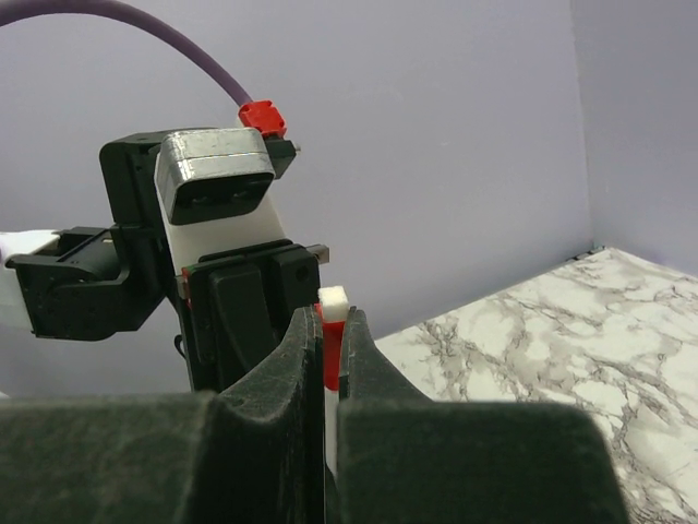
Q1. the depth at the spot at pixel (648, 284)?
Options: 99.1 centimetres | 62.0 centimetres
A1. 62.0 centimetres

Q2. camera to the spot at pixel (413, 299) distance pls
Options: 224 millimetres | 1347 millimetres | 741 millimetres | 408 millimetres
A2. 741 millimetres

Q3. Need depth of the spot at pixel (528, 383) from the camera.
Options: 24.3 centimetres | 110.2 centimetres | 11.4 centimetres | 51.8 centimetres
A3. 51.8 centimetres

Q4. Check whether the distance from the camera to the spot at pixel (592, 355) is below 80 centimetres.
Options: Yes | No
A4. Yes

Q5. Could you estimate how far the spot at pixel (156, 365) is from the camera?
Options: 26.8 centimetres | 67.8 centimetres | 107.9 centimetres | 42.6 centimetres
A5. 67.8 centimetres

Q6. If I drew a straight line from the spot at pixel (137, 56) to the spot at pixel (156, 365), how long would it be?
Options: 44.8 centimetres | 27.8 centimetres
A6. 44.8 centimetres

